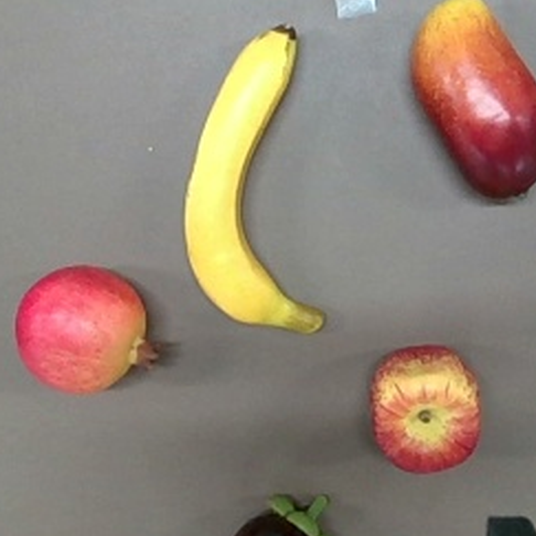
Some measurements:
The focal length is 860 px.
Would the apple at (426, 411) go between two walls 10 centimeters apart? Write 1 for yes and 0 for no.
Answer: 1
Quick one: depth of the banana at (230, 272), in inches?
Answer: Approximately 20 inches
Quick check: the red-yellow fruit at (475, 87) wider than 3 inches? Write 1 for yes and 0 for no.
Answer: 0
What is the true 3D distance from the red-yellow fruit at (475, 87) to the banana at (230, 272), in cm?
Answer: Approximately 18 centimeters
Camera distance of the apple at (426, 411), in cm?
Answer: Approximately 49 centimeters
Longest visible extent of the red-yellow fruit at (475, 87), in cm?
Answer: Approximately 11 centimeters
